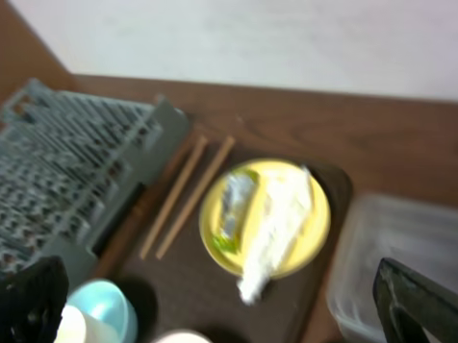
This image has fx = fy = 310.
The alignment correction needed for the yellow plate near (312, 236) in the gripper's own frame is 0.13 m to the right and 0.18 m down.
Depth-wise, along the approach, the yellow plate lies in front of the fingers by 0.27 m.
